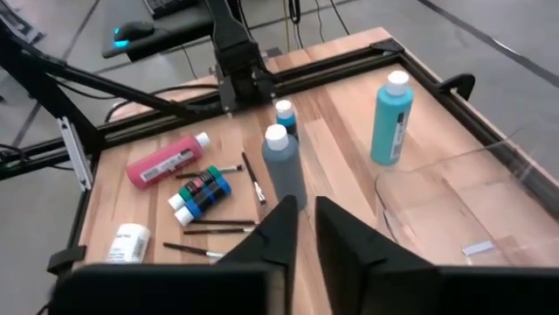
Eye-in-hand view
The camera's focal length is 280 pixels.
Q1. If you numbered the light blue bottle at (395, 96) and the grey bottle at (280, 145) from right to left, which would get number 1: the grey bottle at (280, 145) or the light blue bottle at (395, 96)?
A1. The light blue bottle

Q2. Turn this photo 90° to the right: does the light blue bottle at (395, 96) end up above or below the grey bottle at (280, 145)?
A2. Below

